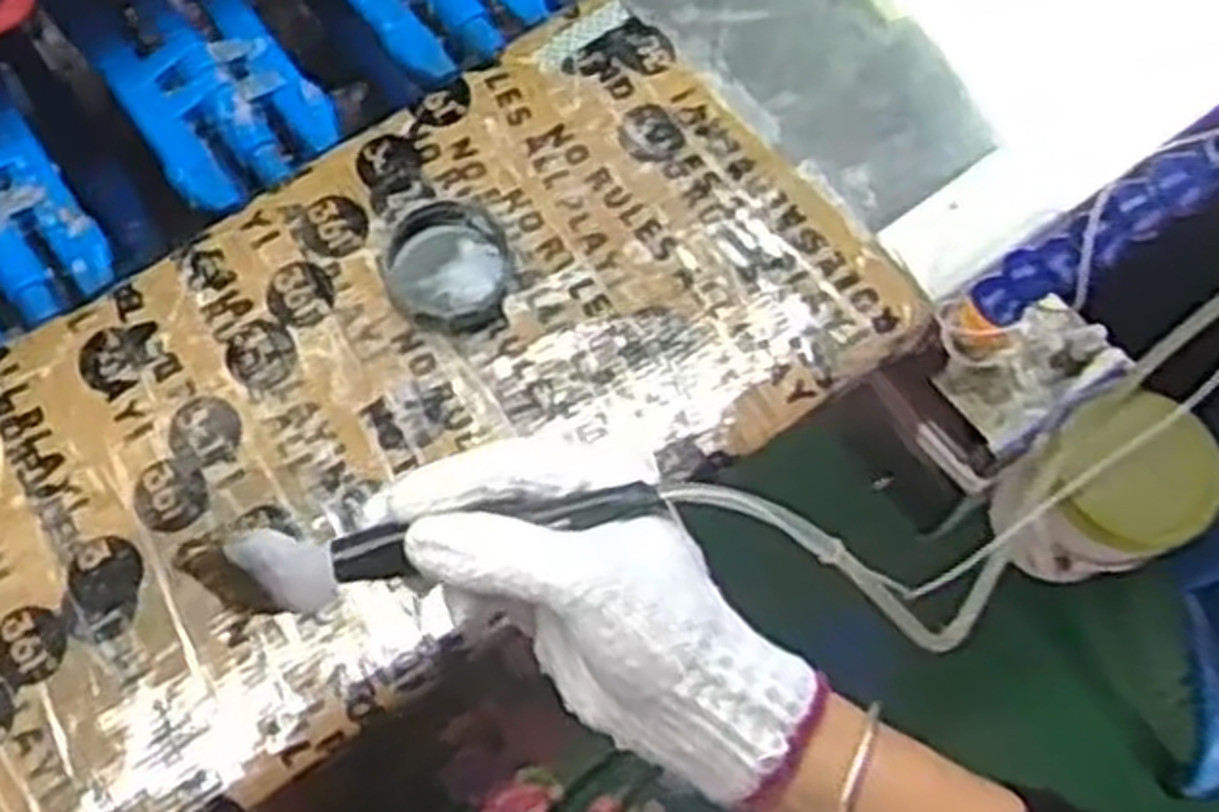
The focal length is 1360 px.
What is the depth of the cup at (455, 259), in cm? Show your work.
Endpoints: (379, 267), (515, 267)
Physical size ≈ 6.5 cm
Size in the image = 515 - 379 = 136 px
Distance = focal length · physical size / size in the image = 1360 · 6.5 / 136 = 65.0 cm
